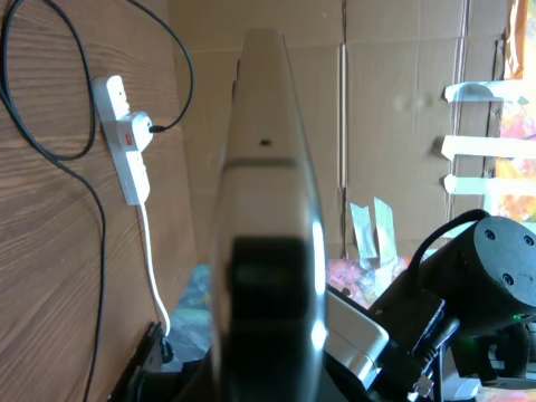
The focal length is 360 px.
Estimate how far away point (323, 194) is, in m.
1.045
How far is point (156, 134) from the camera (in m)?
0.773
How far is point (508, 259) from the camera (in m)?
0.200
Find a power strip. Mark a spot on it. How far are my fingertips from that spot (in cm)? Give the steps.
Where the fingertips would meet: at (265, 330), depth ≈ 9.5 cm
Power strip: at (125, 124), depth ≈ 52.0 cm
Ahead = object depth - fingertip depth = 52.0 - 9.5 = 42.5 cm
Right of the fingertips ≈ -20.5 cm
Down from the fingertips ≈ -14.5 cm
Distance = sqrt(ahead^2 + right^2 + down^2) = sqrt(42.5^2 + (-20.5)^2 + (-14.5)^2) = 49.4 cm
